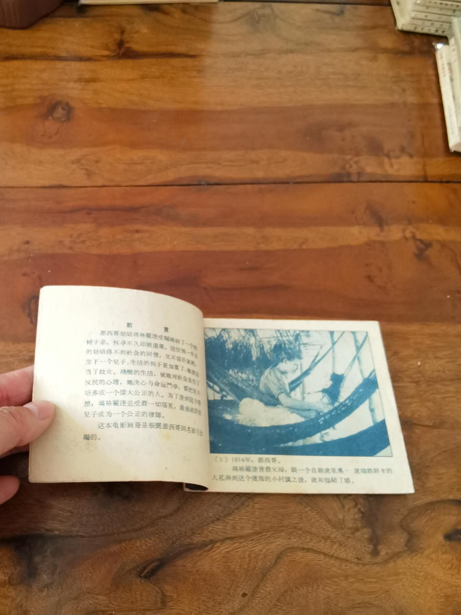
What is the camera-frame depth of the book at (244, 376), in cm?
26.5
